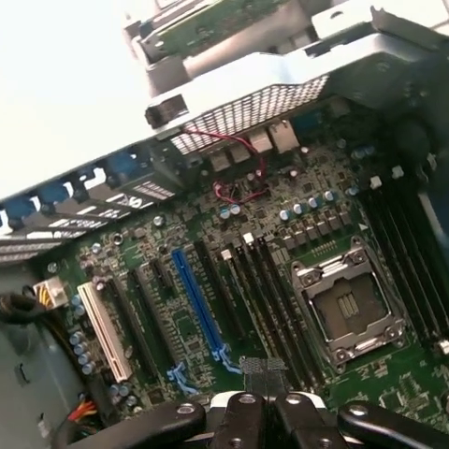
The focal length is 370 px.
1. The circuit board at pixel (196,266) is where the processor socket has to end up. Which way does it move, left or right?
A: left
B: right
A: left
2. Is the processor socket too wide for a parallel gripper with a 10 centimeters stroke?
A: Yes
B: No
B: No
